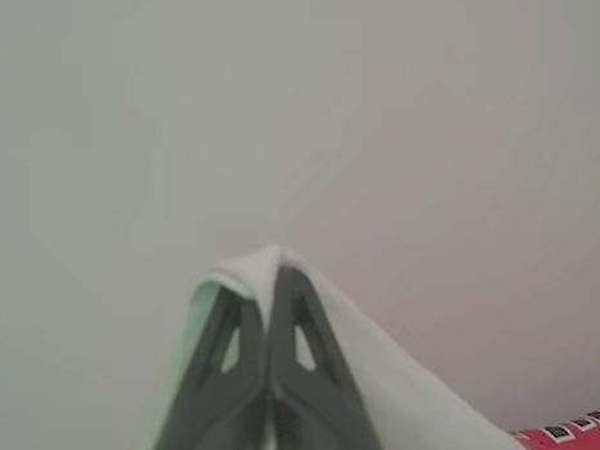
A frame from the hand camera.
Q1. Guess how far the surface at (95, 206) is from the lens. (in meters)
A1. It's 0.23m away.

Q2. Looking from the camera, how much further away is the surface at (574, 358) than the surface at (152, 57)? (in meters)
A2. About 0.06m further away.

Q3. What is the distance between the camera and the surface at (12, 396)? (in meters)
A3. About 0.22m.

